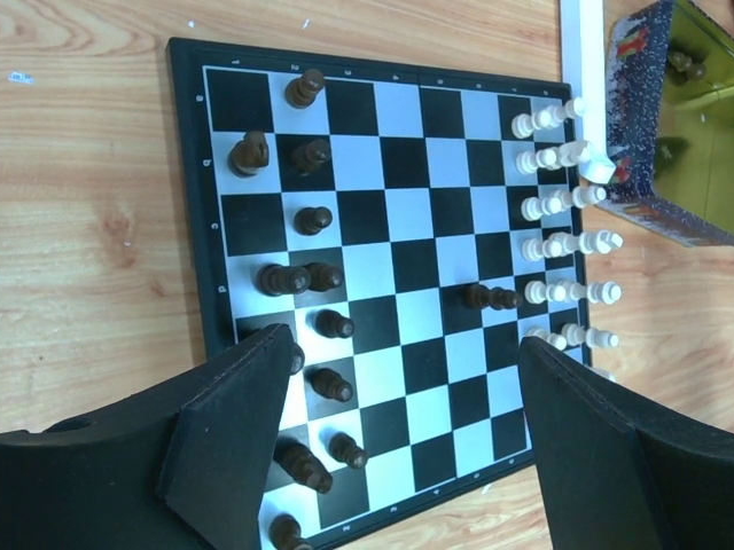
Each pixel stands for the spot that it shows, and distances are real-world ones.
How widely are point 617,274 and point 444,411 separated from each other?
0.218 meters

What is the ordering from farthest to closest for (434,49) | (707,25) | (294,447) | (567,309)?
(707,25)
(567,309)
(434,49)
(294,447)

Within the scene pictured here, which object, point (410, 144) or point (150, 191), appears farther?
point (410, 144)

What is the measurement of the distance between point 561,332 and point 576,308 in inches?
0.95

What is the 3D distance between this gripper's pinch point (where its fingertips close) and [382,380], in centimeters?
15.3

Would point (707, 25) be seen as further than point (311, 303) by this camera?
Yes

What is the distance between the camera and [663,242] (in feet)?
1.469

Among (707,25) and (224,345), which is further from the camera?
(707,25)

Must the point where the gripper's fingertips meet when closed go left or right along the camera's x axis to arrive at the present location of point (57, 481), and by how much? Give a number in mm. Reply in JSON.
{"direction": "left", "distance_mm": 43}

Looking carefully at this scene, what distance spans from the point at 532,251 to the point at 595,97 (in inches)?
5.66

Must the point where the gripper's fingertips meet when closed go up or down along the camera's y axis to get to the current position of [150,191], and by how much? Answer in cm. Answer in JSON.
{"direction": "up", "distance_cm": 6.2}

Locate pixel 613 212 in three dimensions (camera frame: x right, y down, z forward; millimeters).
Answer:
(212, -54, 409)

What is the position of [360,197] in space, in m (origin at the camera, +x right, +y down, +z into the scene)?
(-0.003, -0.045, 0.289)

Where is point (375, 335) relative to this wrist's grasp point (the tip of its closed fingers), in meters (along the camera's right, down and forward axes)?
(-0.006, 0.016, 0.144)

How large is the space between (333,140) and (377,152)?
0.029m

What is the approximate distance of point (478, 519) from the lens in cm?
34.8

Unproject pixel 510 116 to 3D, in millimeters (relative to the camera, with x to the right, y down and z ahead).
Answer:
(102, -112, 342)

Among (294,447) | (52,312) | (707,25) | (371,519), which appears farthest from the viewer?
(707,25)

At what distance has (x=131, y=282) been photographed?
253 mm

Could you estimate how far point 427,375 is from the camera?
0.309 m

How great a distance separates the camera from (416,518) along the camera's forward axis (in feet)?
1.067

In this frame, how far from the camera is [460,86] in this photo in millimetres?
322

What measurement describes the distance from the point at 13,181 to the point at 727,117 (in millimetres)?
566

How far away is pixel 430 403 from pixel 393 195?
5.20 inches

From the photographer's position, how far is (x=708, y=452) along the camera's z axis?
5.8 cm

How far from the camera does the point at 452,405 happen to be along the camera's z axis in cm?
31.8

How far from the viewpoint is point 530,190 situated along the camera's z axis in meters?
0.348
